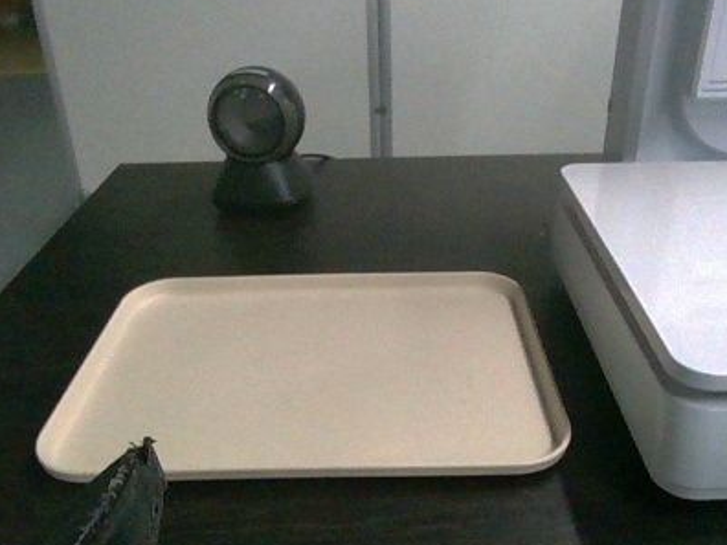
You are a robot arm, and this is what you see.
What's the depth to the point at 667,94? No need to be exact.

61cm.

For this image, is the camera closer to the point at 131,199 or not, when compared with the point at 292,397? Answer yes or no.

No.

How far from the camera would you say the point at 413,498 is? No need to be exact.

39cm.

